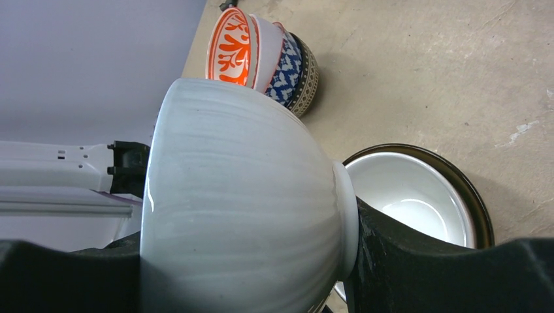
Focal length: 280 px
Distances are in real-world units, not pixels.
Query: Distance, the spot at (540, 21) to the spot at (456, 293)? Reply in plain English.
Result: I get 25.9 cm.
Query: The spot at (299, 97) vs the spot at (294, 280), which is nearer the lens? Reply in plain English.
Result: The spot at (294, 280) is nearer the lens.
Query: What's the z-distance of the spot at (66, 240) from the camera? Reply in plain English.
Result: Roughly 76.0 cm from the viewpoint.
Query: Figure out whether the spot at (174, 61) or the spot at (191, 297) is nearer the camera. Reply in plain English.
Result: The spot at (191, 297).
